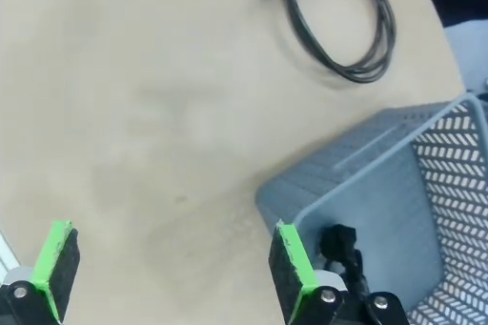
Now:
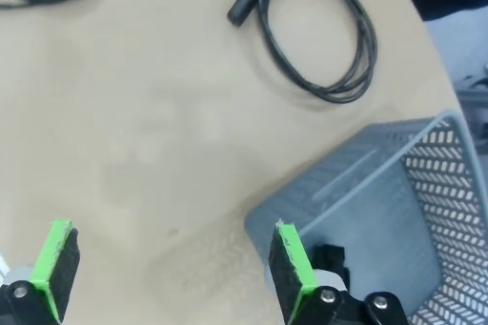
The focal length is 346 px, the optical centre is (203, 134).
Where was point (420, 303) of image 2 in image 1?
[420, 299]
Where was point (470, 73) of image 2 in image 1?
[471, 88]
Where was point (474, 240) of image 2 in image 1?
[481, 233]
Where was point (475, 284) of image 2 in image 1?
[477, 281]
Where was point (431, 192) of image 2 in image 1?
[441, 181]
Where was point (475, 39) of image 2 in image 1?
[478, 54]
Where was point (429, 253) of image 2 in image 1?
[432, 247]
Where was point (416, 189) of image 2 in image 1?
[426, 178]
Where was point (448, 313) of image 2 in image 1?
[449, 309]
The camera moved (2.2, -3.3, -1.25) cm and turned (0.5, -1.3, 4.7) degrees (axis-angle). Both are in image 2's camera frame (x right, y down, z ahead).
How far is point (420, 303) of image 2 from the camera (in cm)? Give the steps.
Match in image 1: (420, 299)
Lens distortion: too large to triangulate
Depth by eye ≈ 38.7 cm
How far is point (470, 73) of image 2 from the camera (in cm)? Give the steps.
Match in image 1: (471, 88)
Lens distortion: too large to triangulate
Depth by eye ≈ 130.4 cm
